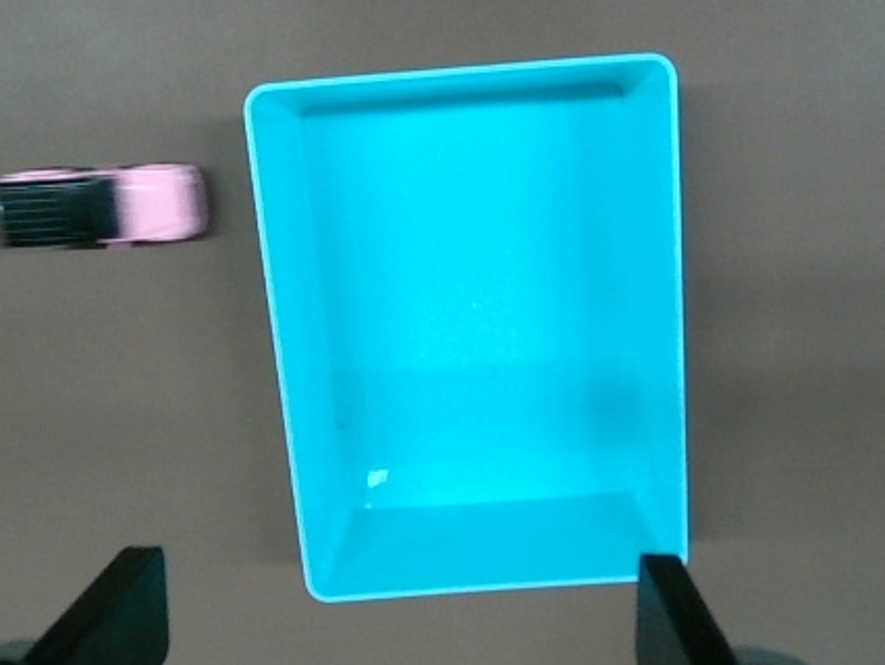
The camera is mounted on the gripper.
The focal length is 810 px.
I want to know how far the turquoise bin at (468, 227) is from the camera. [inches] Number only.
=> 21.7
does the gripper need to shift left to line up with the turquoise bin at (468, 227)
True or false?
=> false
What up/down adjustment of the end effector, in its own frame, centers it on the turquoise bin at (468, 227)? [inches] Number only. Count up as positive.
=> 1.9
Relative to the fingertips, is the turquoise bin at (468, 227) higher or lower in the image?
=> higher
